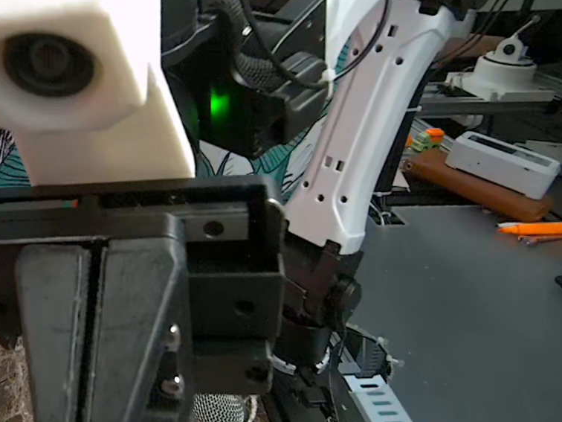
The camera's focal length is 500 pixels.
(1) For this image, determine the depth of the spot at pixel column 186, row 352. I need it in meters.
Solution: 0.142 meters
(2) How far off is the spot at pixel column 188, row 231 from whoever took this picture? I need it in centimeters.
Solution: 13.9 centimeters
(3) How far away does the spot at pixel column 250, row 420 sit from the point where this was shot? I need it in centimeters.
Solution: 48.5 centimeters
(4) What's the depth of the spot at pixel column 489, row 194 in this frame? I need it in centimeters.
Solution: 95.6 centimeters
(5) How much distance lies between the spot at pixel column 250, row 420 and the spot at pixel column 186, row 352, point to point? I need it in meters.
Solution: 0.372 meters
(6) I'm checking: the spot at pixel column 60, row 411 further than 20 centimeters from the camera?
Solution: no
